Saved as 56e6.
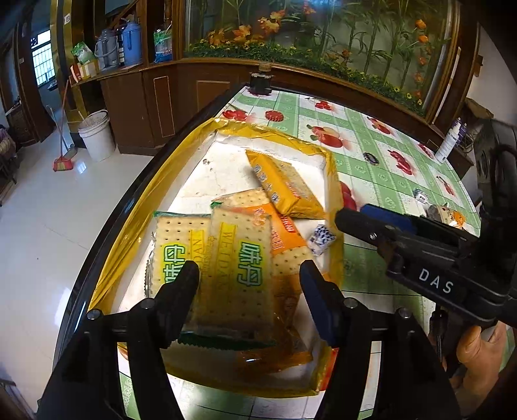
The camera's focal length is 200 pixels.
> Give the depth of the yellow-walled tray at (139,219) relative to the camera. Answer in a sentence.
The depth at the yellow-walled tray at (139,219) is 6.4 inches.
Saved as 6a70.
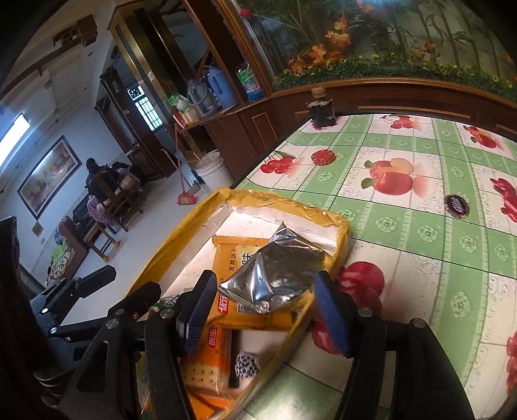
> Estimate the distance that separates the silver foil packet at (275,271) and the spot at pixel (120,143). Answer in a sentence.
The actual distance between the silver foil packet at (275,271) and the spot at pixel (120,143) is close to 192.5 inches.
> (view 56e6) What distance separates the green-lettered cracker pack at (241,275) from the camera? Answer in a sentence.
The green-lettered cracker pack at (241,275) sits 4.9 inches from the camera.
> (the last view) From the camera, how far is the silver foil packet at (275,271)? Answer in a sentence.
The range from the camera to the silver foil packet at (275,271) is 5.7 inches.
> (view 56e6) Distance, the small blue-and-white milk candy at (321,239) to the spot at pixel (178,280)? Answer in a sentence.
The straight-line distance between the small blue-and-white milk candy at (321,239) and the spot at pixel (178,280) is 5.3 inches.
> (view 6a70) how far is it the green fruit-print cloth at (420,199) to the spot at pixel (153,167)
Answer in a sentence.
The straight-line distance between the green fruit-print cloth at (420,199) and the spot at pixel (153,167) is 152.3 inches.
